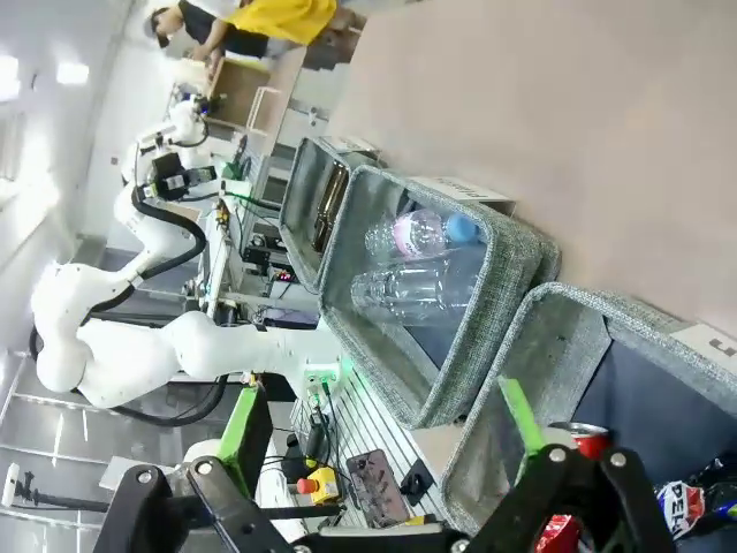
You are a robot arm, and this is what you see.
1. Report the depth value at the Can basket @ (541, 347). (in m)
The estimated depth of the Can basket @ (541, 347) from the camera is 0.32 metres.
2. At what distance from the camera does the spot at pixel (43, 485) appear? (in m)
The camera sees the spot at pixel (43, 485) at a depth of 2.04 metres.
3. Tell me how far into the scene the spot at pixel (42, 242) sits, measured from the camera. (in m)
The distance from the camera to the spot at pixel (42, 242) is 3.20 metres.
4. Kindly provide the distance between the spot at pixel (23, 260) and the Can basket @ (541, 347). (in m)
The spot at pixel (23, 260) and the Can basket @ (541, 347) sit about 4.05 metres from each other.
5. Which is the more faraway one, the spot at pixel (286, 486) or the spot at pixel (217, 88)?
Ranking the spot at pixel (286, 486) and the spot at pixel (217, 88) by depth, the farther comes out as the spot at pixel (217, 88).
